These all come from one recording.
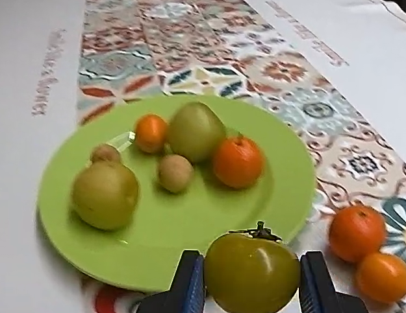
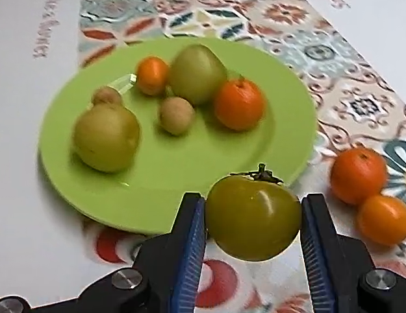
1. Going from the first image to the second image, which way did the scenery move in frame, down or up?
up
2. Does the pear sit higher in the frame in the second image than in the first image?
yes
